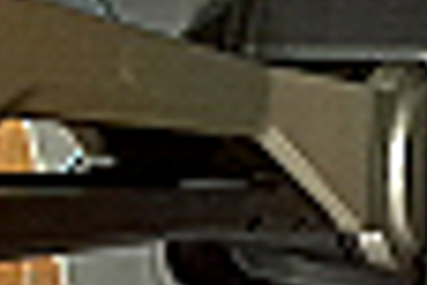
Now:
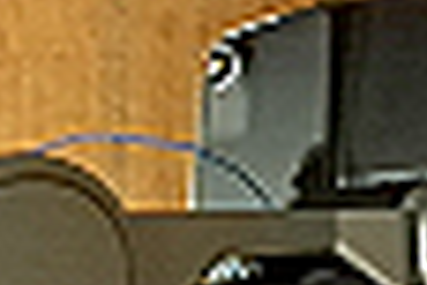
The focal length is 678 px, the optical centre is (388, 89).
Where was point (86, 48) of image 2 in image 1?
out of view
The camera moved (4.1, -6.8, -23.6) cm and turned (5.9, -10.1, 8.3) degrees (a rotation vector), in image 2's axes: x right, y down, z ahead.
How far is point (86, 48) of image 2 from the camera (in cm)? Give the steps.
Match in image 1: out of view, so can't triangulate
Depth ≈ 157.2 cm
